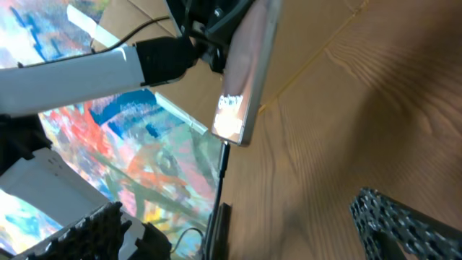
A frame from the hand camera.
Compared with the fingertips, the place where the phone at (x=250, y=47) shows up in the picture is higher.
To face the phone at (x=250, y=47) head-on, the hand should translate 1.6 cm to the right and 5.4 cm up.
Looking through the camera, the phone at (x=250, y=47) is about 17.4 cm away.
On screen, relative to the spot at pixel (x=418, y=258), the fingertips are higher.
